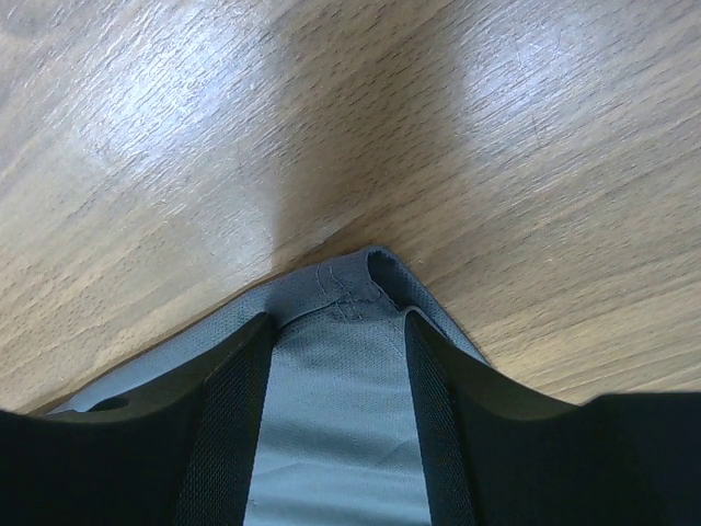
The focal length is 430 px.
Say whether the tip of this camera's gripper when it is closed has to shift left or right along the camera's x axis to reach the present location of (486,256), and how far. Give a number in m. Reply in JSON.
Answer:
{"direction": "right", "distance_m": 0.048}

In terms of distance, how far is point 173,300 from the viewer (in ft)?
0.512

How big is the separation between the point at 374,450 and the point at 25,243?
165mm

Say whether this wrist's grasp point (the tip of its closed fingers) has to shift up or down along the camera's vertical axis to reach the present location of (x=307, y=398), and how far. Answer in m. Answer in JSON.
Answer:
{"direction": "down", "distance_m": 0.038}

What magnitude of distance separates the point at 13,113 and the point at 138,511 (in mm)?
112

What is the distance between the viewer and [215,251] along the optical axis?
14.1cm

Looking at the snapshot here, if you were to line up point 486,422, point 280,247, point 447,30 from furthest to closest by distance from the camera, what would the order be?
point 280,247
point 447,30
point 486,422

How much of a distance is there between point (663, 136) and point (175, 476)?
5.31 inches

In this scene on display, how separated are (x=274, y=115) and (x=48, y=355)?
5.90 inches

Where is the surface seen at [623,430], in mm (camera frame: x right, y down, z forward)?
(22, 13, 35)

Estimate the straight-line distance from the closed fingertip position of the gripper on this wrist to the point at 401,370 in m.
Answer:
0.039

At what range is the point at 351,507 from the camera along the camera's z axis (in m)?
0.251

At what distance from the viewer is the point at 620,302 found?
0.475 feet

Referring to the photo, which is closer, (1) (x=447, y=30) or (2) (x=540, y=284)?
(1) (x=447, y=30)

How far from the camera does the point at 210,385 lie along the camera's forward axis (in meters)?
0.088

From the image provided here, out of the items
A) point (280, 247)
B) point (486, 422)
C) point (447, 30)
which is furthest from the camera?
point (280, 247)

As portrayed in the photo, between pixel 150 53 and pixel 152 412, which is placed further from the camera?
pixel 150 53

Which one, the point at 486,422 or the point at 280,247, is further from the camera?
the point at 280,247

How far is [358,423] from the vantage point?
19.5 cm

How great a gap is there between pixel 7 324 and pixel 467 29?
19.6 cm

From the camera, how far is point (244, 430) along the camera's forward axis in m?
0.112

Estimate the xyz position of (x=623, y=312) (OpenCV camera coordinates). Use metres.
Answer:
(0.094, 0.016, 0.148)

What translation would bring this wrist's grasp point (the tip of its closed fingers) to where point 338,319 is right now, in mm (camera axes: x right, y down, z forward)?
(1, -1, 2)

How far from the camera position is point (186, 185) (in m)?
0.127

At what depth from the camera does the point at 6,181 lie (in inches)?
5.09

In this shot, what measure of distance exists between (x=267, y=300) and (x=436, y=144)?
0.077 meters

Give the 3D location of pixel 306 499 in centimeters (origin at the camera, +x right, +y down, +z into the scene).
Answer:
(-2.8, 13.6, 24.8)
